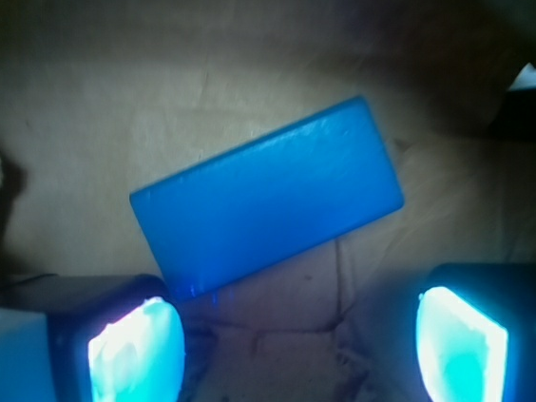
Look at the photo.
- the blue block length: 6.1cm
